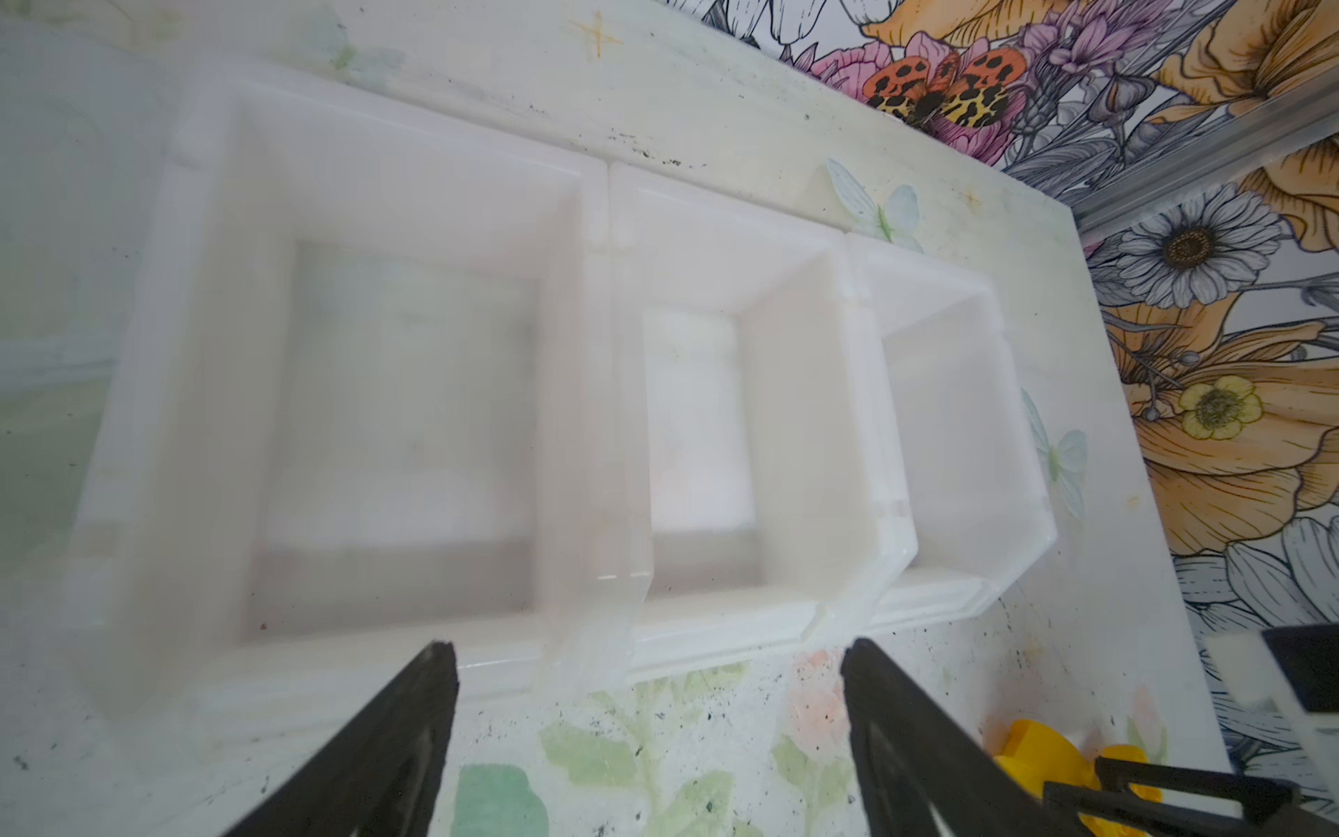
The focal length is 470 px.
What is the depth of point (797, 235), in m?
0.215
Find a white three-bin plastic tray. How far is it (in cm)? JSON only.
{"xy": [523, 402], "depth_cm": 22.0}
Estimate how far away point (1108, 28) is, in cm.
38.9
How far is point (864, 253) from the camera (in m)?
0.229
